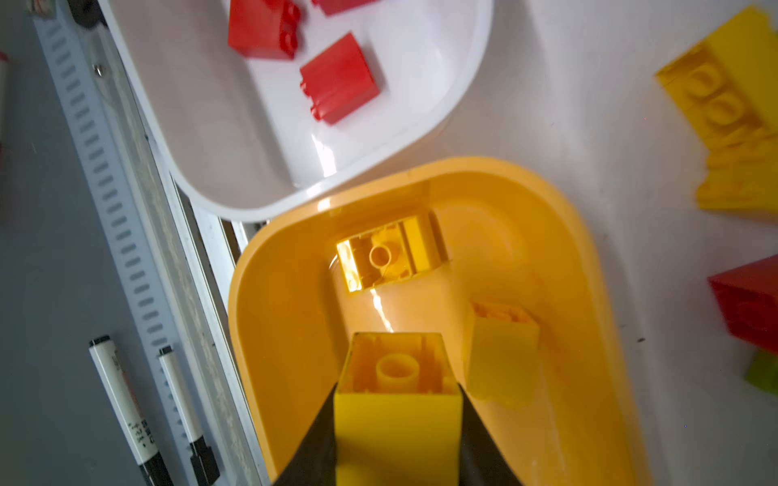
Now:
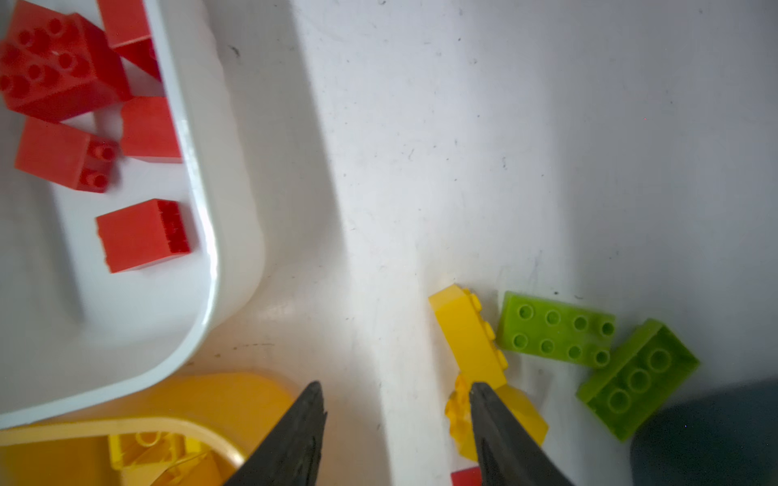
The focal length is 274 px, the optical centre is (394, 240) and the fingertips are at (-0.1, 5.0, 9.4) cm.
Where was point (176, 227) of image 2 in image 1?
[368, 66]
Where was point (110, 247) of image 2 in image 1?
[315, 93]
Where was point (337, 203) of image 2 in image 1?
[528, 4]
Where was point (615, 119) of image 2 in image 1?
out of view
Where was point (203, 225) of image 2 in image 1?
out of view
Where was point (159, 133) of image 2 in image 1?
out of view
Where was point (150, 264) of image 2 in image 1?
[351, 110]
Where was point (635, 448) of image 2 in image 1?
out of view
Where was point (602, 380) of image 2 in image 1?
out of view
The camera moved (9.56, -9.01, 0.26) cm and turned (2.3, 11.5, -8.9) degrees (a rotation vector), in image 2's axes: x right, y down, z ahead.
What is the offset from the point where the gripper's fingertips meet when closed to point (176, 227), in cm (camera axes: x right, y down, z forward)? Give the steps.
Match in image 1: (368, 66)
Lens distortion: small
Without the rotation = (368, 66) rotated by (-2.3, -11.5, 8.9) degrees = (339, 70)
Shift in x = 339 - 176 = 163 px
Pixels from centre = 339 - 394 = -55 px
Depth = (focal length × move right - pixels from centre × move ahead) / shift = (274 × 9.56 - (-55) × 0.26) / 163 = (2619.44 - (-14.3)) / 163 = 2633.74 / 163 = 16.2 cm
Right of the camera = (x - centre x) × depth / focal length = (176 - 394) × 16.2 / 274 = -12.9 cm
Down from the camera = (y - centre y) × depth / focal length = (227 - 240) × 16.2 / 274 = -0.8 cm
From the fingertips = (right, down, depth) - fingertips = (-12.9, -0.8, 16.2) - (-0.1, 5.0, 9.4) = (-12.8, -5.8, 6.8) cm
Between the fingers? no
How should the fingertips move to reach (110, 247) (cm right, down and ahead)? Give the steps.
Match in image 1: (315, 93)
Lens distortion: small
Without the rotation = (315, 93) rotated by (-2.3, -11.5, 8.9) degrees = (279, 82)
Shift in x = 279 - 110 = 169 px
Pixels from centre = 279 - 394 = -115 px
Depth = (focal length × move right - pixels from centre × move ahead) / shift = (274 × 9.56 - (-115) × 0.26) / 169 = (2619.44 - (-29.9)) / 169 = 2649.34 / 169 = 15.7 cm
Right of the camera ≈ -16.4 cm
Down from the camera ≈ 0.3 cm
From the fingertips = (right, down, depth) - fingertips = (-16.4, 0.3, 15.7) - (-0.1, 5.0, 9.4) = (-16.3, -4.7, 6.3) cm
Between the fingers? no
